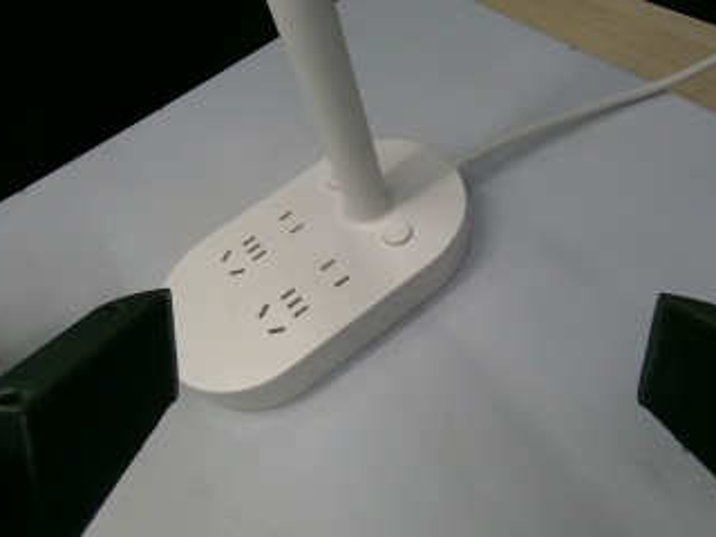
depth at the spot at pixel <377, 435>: 0.223 m
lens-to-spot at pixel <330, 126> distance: 0.200 m
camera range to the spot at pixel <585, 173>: 0.275 m
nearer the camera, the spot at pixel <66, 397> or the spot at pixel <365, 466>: the spot at pixel <66, 397>
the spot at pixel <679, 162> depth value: 0.264 m
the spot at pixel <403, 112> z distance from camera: 0.341 m
